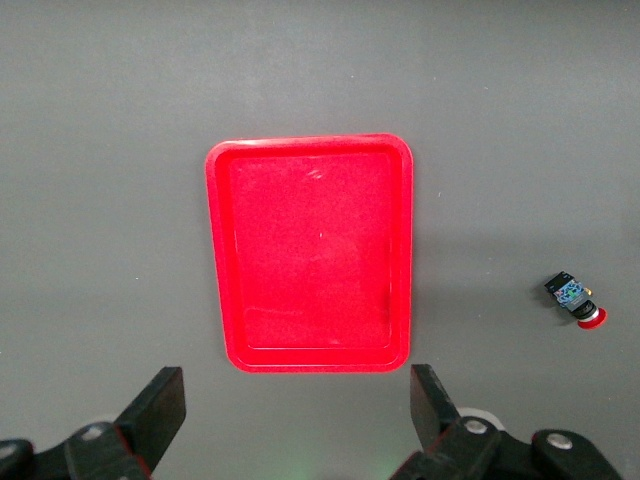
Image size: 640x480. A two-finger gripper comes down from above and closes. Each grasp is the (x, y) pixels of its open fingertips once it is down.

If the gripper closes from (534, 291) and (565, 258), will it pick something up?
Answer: No

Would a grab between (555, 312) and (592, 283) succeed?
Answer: Yes

